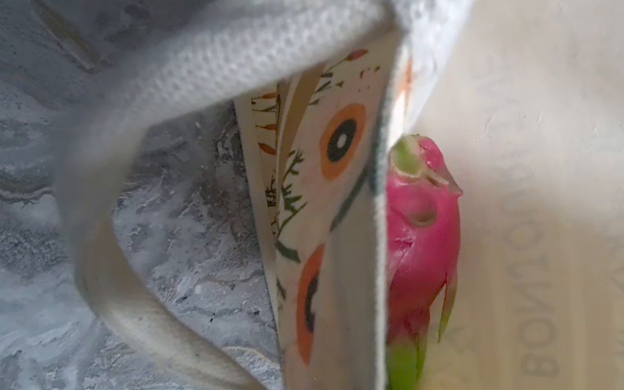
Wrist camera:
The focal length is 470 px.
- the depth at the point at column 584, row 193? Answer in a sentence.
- That's 0.258 m.
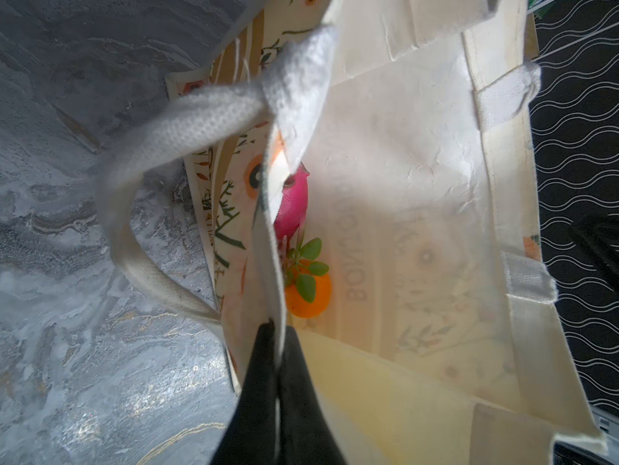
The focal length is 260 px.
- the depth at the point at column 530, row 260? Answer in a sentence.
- That's 0.245 m.
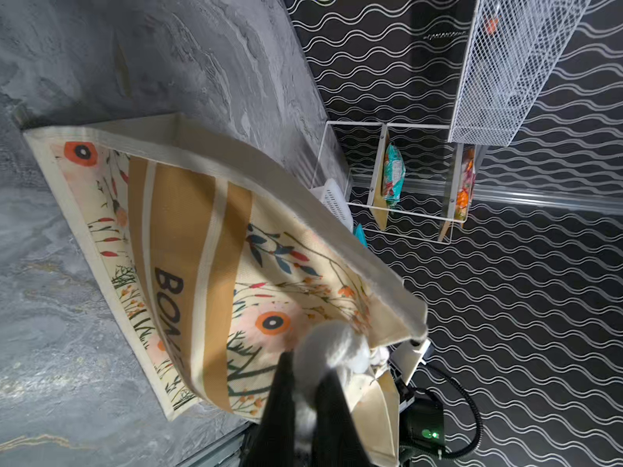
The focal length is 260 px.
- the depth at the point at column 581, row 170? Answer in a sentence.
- That's 0.651 m.
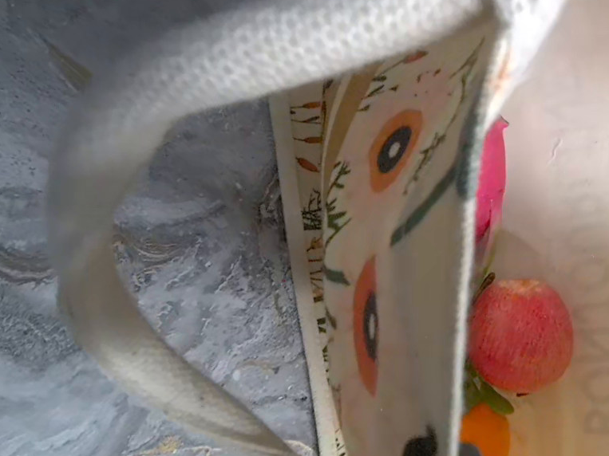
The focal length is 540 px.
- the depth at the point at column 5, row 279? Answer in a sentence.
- That's 0.300 m.
